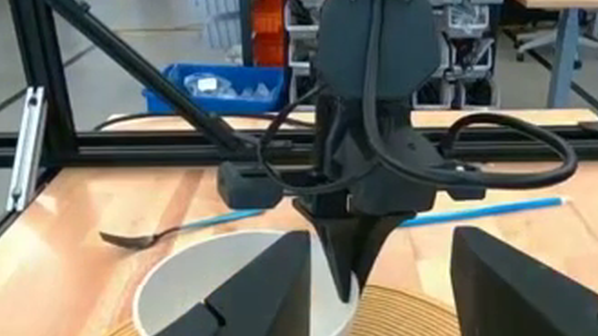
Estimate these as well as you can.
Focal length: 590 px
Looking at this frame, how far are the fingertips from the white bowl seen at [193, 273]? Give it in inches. It's 14.2 in.
